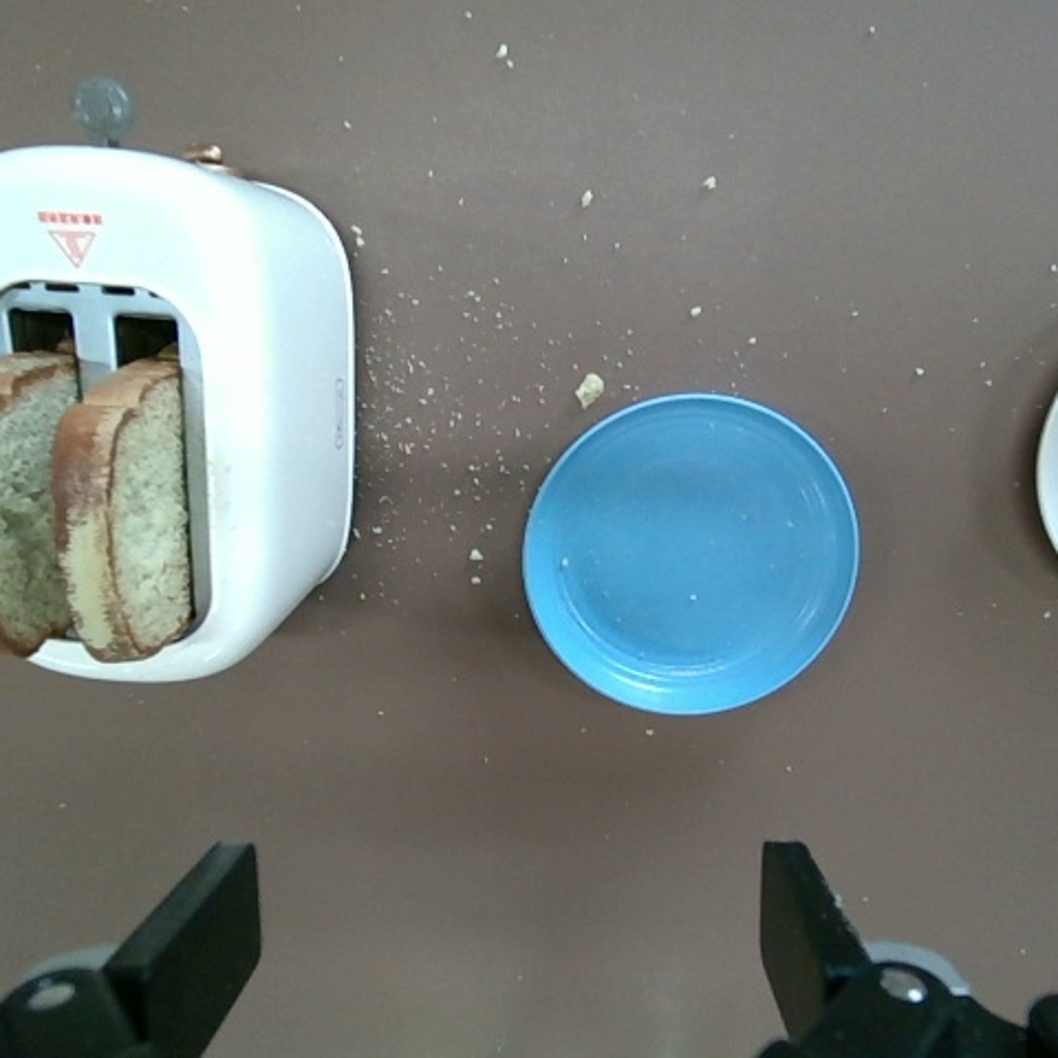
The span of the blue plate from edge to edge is 19.8 cm.
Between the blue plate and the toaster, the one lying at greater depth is the blue plate.
